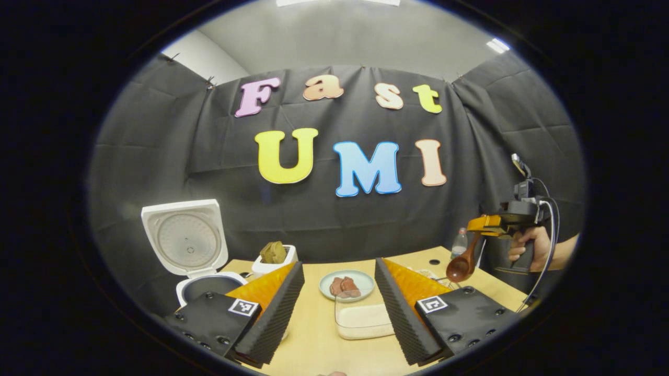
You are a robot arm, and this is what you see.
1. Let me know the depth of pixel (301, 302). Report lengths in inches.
19.3
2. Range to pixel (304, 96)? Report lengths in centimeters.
85.6
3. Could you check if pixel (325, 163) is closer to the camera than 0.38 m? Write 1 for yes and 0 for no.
0
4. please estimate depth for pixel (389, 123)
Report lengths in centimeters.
86.1
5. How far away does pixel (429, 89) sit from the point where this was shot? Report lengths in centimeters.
81.2
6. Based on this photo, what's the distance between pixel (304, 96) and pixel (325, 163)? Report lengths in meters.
0.509
